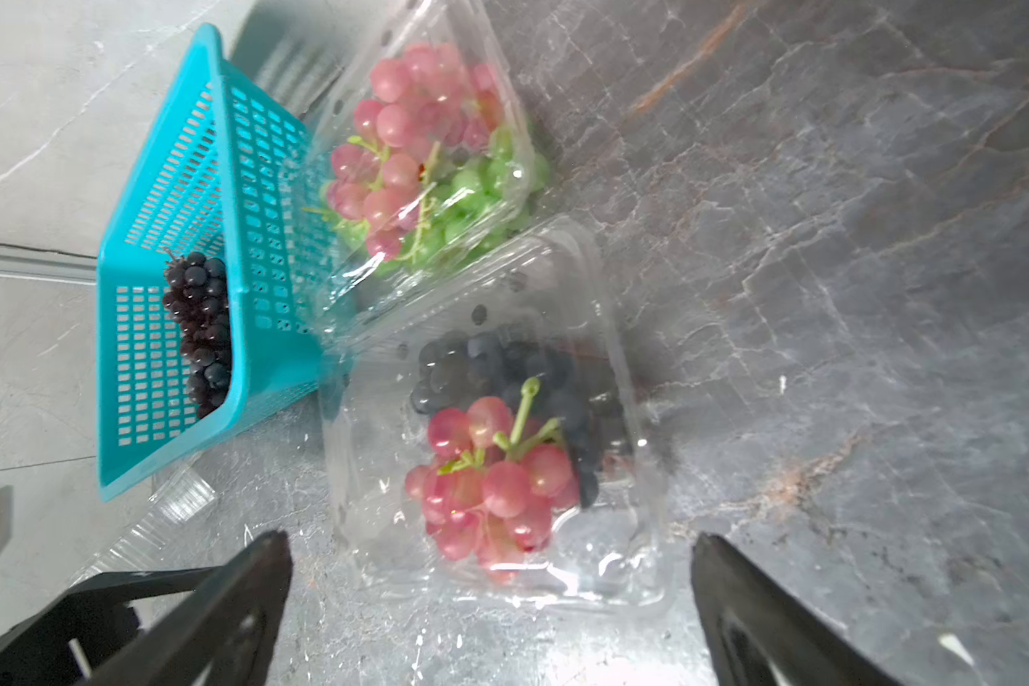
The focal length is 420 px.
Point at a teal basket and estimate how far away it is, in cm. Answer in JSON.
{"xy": [199, 200], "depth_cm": 41.1}
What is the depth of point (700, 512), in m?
0.179
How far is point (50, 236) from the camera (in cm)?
59.1
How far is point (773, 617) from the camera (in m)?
0.070
